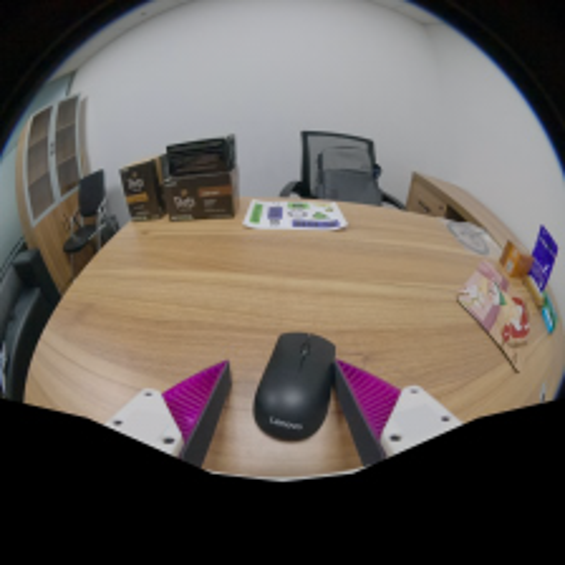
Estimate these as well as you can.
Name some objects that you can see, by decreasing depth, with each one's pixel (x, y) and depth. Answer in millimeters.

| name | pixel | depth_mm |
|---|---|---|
| black chair | [331, 165] | 954 |
| white paper sheet | [263, 213] | 448 |
| dark brown box | [215, 192] | 394 |
| dark brown box | [139, 180] | 370 |
| black computer mouse | [293, 392] | 146 |

